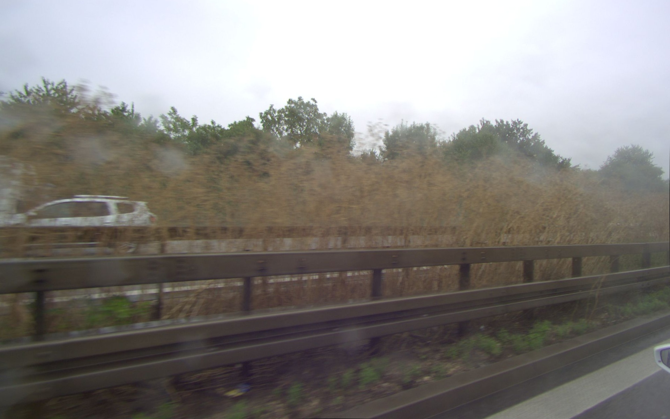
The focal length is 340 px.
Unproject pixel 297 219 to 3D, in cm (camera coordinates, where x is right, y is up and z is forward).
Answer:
(-39, -7, 335)

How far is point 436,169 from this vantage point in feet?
14.7

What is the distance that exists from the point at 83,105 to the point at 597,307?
20.8 ft

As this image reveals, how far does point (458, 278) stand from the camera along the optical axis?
4.20 m

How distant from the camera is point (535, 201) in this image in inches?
191

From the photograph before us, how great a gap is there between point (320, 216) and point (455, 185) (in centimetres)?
187

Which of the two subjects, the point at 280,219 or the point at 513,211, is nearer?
the point at 280,219

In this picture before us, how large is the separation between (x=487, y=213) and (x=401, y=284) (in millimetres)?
1434

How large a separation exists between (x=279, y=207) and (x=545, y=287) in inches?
141

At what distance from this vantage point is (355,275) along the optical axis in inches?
168

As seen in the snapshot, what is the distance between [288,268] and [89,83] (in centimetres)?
198

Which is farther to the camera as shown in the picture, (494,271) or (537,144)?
(537,144)

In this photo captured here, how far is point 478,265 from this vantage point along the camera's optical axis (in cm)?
475

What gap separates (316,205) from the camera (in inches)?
140

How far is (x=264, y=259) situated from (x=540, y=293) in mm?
3578

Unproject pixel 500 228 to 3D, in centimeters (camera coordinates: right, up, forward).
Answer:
(243, -23, 512)

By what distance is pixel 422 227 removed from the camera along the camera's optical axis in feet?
14.3

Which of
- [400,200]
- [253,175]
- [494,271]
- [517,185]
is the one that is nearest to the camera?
[253,175]

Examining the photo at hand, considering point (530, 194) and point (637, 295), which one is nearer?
point (530, 194)

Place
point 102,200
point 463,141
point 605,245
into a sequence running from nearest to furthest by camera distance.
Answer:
point 102,200
point 605,245
point 463,141

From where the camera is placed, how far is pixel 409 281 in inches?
176

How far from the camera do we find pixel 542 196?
529cm

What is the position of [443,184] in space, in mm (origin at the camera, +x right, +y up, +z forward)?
(1251, 313, 4083)
